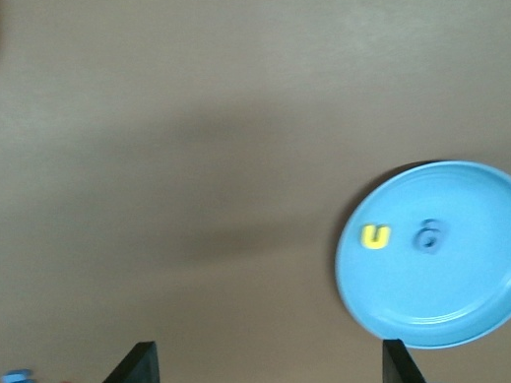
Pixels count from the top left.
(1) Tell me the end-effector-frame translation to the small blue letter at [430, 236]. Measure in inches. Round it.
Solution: Right: 6 inches, up: 0 inches, forward: 8 inches.
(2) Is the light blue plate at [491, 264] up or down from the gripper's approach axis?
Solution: Down.
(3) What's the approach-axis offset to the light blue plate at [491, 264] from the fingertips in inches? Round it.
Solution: 9 inches.
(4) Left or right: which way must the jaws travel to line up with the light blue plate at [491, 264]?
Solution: Right.
